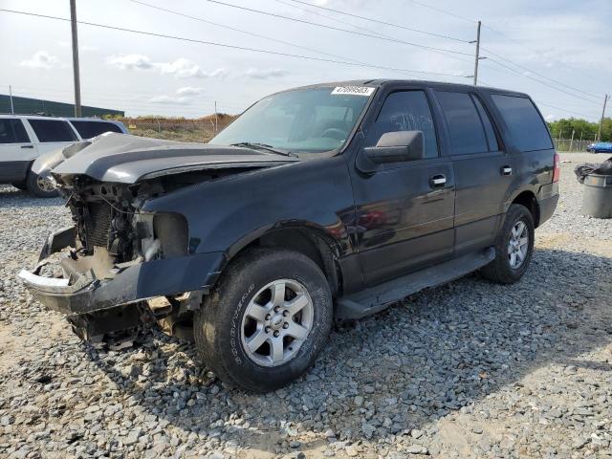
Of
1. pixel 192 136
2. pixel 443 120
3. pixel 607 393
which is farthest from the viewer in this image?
pixel 192 136

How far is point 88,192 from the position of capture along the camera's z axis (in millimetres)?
3184

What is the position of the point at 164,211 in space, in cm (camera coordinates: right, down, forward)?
(-74, -9, 261)

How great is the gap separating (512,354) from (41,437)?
3.10 meters

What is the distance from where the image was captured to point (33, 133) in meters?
11.9

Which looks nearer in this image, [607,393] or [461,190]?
[607,393]

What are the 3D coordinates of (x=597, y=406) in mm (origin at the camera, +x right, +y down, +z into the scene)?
(1741, 1061, 2973)

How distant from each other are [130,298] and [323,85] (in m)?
2.49

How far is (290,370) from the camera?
10.0 ft

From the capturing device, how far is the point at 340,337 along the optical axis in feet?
12.7

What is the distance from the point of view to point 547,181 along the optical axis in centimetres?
562

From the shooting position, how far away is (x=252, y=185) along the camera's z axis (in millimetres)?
2898

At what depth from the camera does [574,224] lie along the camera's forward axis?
8914mm

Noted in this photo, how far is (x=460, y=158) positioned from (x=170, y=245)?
8.95 ft

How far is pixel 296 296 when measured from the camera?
310cm

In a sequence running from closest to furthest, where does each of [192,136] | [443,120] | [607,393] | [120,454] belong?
1. [120,454]
2. [607,393]
3. [443,120]
4. [192,136]

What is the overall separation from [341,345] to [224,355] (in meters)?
1.19

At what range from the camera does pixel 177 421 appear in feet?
9.16

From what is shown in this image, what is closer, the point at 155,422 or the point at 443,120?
the point at 155,422

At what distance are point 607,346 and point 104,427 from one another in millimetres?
3604

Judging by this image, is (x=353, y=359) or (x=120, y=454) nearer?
(x=120, y=454)

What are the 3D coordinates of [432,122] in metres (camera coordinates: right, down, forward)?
(1.07, -0.90, 4.18)

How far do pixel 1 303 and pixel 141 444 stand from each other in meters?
2.75
